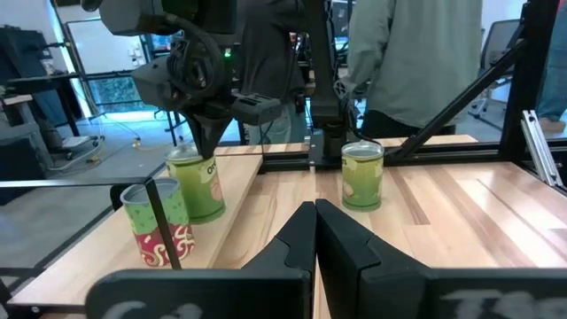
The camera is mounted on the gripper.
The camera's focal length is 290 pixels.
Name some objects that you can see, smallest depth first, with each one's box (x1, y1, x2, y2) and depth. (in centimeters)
- green and red cup: [120, 178, 195, 267]; 30.8 cm
- green can: [166, 144, 226, 224]; 38.4 cm
- whiteboard: [67, 19, 146, 74]; 363.8 cm

